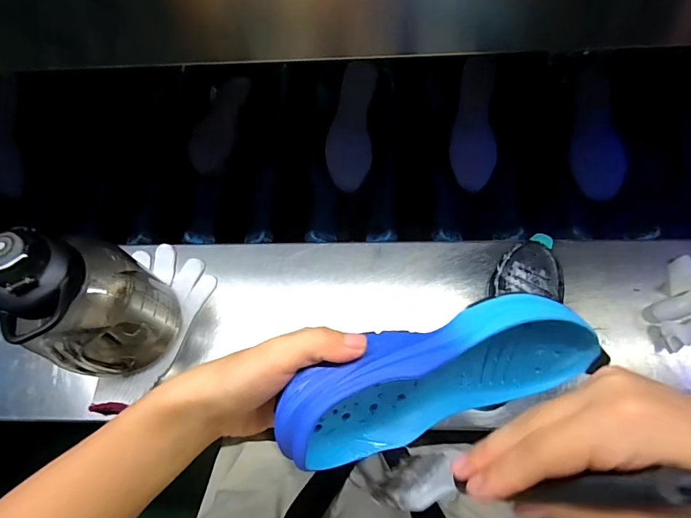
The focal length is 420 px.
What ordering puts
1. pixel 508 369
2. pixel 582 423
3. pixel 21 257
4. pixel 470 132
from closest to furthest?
pixel 582 423 → pixel 508 369 → pixel 21 257 → pixel 470 132

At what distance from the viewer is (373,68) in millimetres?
679

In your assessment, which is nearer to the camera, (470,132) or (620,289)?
(620,289)

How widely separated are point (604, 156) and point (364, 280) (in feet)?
1.357

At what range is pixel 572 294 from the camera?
53.1 centimetres

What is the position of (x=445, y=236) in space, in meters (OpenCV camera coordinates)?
(0.149, -0.033, 0.628)

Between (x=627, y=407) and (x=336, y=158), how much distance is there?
1.868 ft

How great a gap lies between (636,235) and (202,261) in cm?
62.8

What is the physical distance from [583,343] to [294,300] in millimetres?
351

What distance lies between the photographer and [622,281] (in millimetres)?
544

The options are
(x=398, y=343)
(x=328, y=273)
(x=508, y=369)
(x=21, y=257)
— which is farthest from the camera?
(x=328, y=273)

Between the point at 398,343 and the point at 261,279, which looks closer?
the point at 398,343

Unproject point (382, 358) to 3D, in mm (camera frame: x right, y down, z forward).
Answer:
(21, 57, 240)

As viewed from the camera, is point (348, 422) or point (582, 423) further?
point (348, 422)

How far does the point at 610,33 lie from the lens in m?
0.545

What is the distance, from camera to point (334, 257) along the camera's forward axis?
0.574 meters

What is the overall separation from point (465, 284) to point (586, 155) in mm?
300

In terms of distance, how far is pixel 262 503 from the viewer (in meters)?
0.441

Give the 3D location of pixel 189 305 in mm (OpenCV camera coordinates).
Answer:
(-209, 62, 564)

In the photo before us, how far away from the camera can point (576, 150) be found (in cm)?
64.5

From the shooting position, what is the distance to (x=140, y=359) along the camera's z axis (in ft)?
1.728

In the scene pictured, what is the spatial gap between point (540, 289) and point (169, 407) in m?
0.451

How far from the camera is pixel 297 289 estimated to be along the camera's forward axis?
1.865 feet
